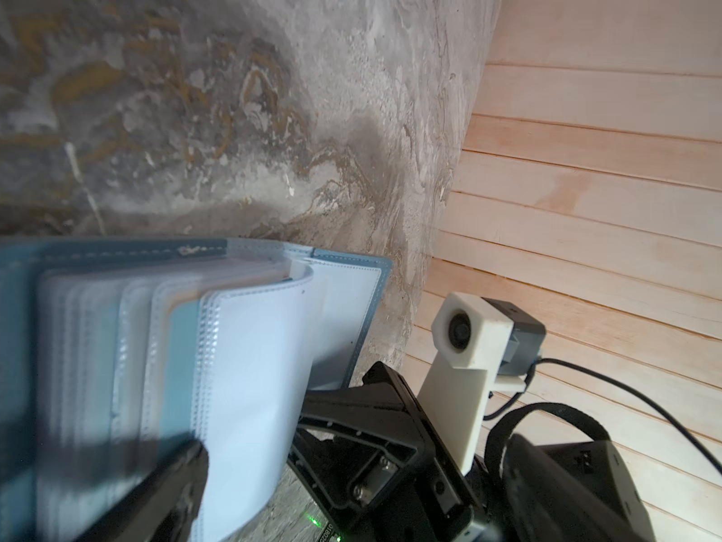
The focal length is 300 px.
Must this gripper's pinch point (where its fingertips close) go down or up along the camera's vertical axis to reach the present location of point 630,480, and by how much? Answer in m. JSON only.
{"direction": "down", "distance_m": 0.061}

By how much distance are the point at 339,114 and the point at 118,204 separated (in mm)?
104

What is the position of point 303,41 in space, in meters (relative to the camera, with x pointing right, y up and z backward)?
(-0.021, 0.078, -0.113)

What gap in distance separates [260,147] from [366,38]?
0.283ft

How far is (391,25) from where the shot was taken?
0.170 metres

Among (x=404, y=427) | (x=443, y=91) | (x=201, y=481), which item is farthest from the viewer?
(x=443, y=91)

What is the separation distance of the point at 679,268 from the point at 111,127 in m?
0.662

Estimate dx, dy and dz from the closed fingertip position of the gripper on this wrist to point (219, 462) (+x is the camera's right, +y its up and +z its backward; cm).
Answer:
(-4.6, -0.9, -1.1)

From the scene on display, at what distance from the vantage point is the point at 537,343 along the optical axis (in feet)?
0.521

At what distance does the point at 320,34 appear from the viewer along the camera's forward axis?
12.0cm

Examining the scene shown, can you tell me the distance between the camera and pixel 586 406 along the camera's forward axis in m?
0.535

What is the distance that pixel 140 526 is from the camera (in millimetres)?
64

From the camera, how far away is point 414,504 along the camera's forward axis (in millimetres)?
153

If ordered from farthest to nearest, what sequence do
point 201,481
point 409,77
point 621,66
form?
1. point 621,66
2. point 409,77
3. point 201,481

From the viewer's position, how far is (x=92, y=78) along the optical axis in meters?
0.062

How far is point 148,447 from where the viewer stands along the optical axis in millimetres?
77

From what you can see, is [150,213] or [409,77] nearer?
[150,213]

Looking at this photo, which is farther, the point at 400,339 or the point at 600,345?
the point at 600,345

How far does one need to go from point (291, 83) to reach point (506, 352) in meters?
0.149

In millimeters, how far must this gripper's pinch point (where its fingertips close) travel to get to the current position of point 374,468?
80

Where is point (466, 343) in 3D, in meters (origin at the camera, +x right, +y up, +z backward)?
(0.053, -0.035, -0.155)

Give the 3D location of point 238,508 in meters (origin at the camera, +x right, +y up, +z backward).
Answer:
(-0.048, -0.087, -0.115)

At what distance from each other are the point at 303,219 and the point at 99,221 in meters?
0.082

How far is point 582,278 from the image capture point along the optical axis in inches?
20.17

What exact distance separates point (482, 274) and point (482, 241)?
0.187 ft

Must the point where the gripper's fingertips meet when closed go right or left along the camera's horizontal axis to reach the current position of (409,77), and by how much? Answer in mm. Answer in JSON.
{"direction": "right", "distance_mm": 36}

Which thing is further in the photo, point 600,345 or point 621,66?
point 600,345
